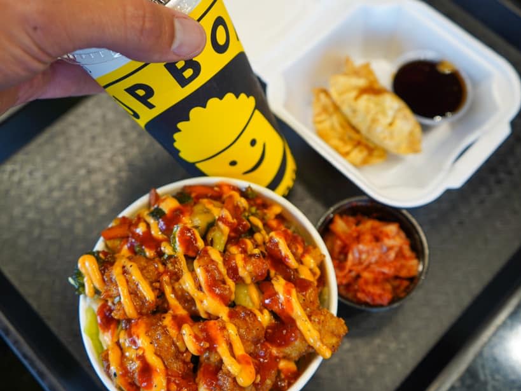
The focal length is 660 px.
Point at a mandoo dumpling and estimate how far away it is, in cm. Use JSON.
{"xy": [376, 110], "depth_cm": 49.5}
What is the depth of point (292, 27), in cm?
49.4
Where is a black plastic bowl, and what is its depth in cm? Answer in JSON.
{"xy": [387, 216], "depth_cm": 45.6}
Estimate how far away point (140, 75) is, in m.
0.317
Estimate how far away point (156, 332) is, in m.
0.336
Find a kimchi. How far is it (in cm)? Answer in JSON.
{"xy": [371, 259], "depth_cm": 43.5}
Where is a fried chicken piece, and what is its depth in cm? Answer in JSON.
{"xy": [132, 284], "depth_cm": 34.4}
